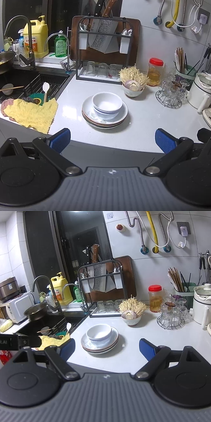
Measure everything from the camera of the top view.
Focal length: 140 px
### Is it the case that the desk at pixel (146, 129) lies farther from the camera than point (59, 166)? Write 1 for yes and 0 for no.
1

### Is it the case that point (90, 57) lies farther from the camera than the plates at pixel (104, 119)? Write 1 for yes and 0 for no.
1

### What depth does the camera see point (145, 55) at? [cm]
81.5 centimetres.

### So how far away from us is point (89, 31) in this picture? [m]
Its depth is about 0.621 metres.

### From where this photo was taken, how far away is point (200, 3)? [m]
0.498 metres, roughly.

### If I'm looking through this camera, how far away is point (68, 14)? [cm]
I'd estimate 83.2 centimetres.

